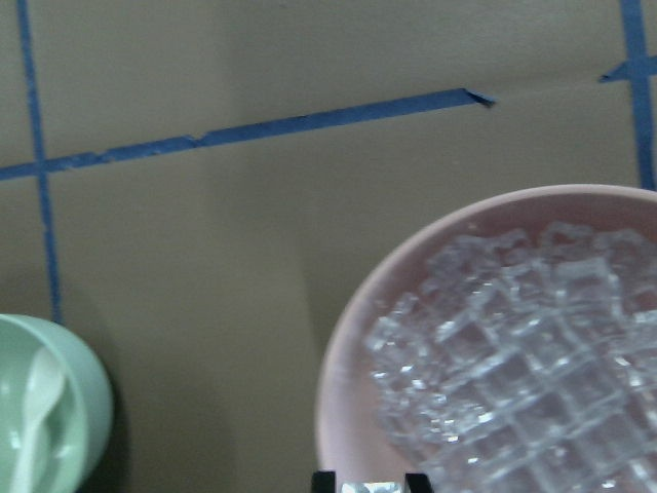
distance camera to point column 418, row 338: 22.9cm
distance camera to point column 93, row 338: 34.6cm
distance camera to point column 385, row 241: 29.1cm
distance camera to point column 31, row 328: 29.2cm
